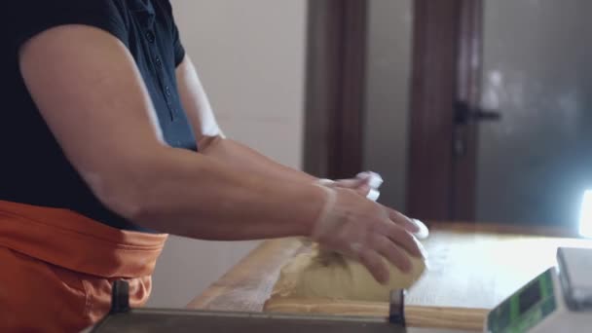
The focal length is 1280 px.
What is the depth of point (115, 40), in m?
1.566
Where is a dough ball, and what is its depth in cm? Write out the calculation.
Location: (340, 278)
Opposite edges: (279, 277), (418, 278)
Size in the image = sqrt((418 - 279)^2 + (278 - 277)^2) = 139 px
True size ≈ 19.0 cm
Depth = focal length * true size / size in the image = 1280 * 19.0 / 139 = 175.0 cm
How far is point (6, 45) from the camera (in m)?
1.599
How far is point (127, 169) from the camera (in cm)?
150.6
